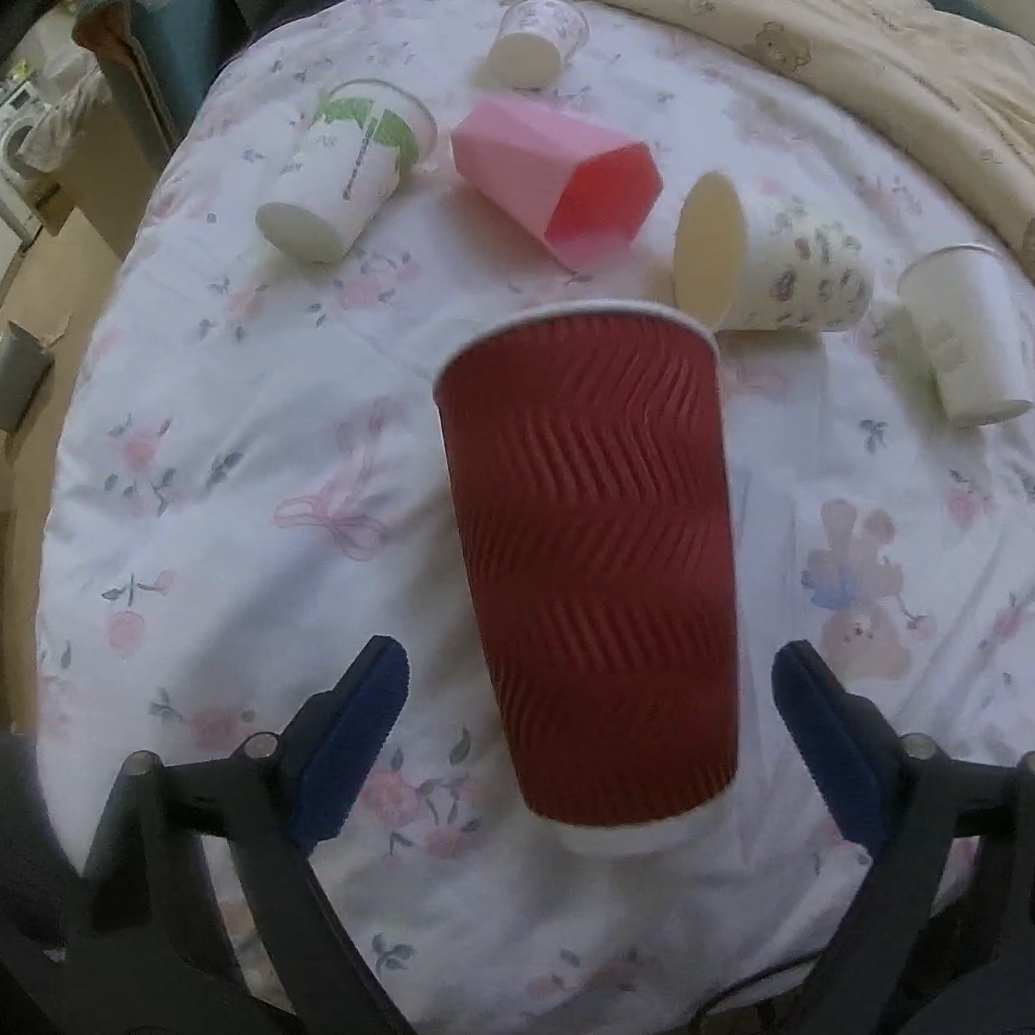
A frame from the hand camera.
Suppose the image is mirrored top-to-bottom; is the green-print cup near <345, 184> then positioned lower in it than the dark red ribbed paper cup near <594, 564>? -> yes
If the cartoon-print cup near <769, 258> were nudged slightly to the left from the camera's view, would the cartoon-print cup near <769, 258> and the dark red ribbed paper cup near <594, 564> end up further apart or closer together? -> closer together
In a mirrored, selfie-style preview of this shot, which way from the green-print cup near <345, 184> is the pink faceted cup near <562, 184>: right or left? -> left
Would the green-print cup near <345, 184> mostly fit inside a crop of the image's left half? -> yes
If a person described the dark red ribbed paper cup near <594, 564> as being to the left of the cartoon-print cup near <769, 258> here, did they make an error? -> no
